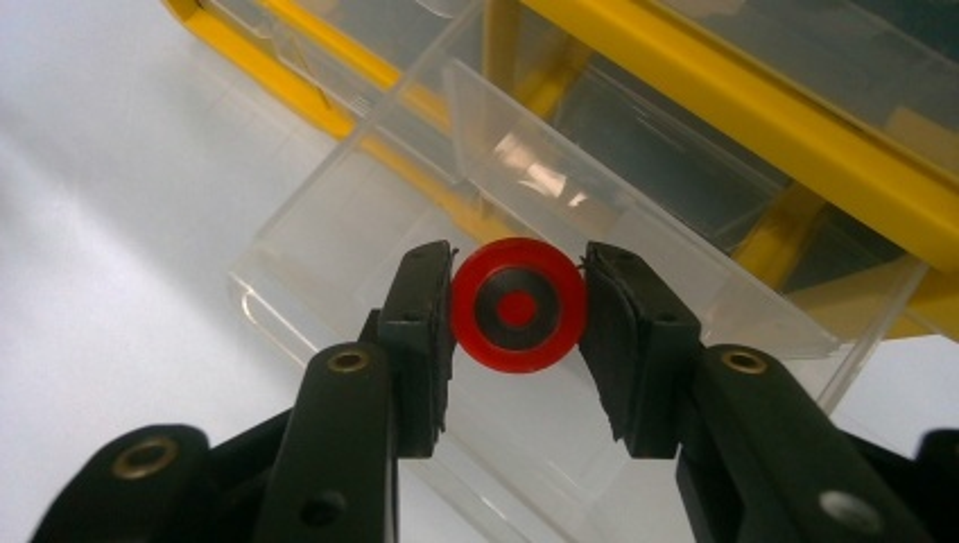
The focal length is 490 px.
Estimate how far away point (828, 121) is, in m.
0.097
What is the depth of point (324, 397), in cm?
6.4
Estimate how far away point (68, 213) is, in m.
0.318
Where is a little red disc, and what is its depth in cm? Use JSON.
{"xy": [516, 281], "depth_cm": 8.9}
